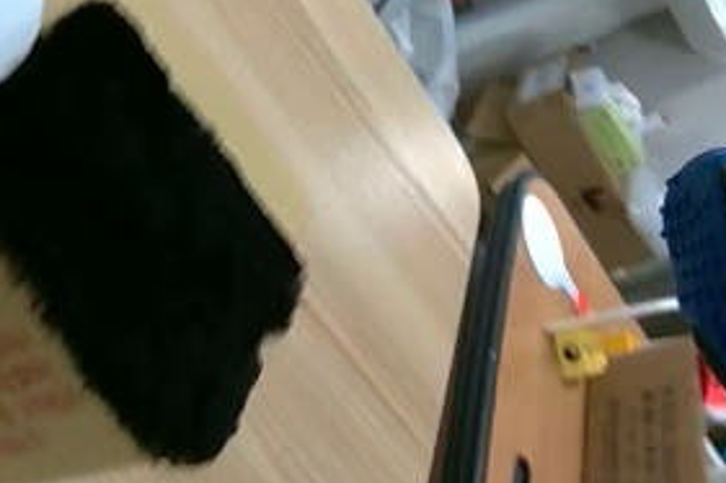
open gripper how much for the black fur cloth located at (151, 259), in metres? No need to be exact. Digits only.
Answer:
0.09
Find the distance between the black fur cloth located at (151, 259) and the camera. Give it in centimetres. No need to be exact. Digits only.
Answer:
23
